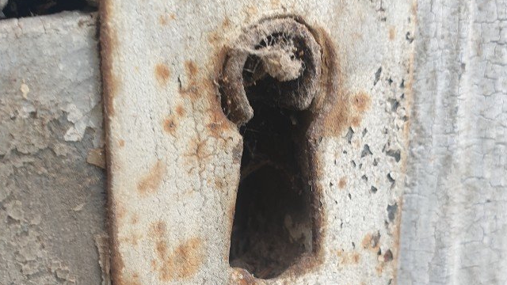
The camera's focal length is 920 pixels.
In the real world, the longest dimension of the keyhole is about 1.5 inches.
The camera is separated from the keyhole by 5.5 inches.
